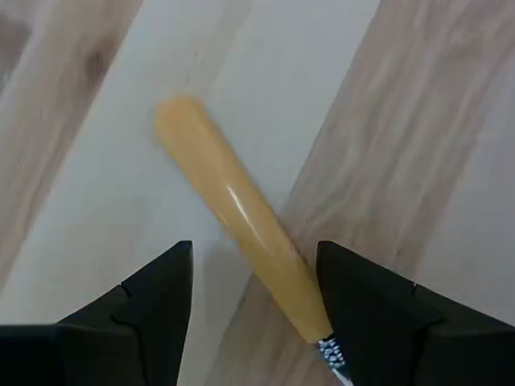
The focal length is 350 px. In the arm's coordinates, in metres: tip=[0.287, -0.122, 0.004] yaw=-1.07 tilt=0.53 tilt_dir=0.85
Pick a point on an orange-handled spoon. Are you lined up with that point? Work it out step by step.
Orange-handled spoon: pixel (241, 232)
Going straight down, the gripper lands at: (257, 256)
Offset right in the image ~ -0.005 m
Offset up in the image ~ 0.007 m
Image right, in the arm's axes = (cos(yaw), sin(yaw)) = (cos(-1.07), sin(-1.07)) = (0.480, -0.877)
Image up, in the arm's axes = (-sin(yaw), cos(yaw)) = (0.877, 0.480)
Move = offset right * image right + offset up * image up = -0.005 * (0.480, -0.877) + 0.007 * (0.877, 0.480) = (0.004, 0.008) m
Goal = tip + move = (0.287, -0.122) + (0.004, 0.008) = (0.291, -0.114) m
Distance to move = sqrt(0.004**2 + 0.008**2) = 0.009 m
Lined up (within 0.02 m)? 0.009 < 0.02, so yes
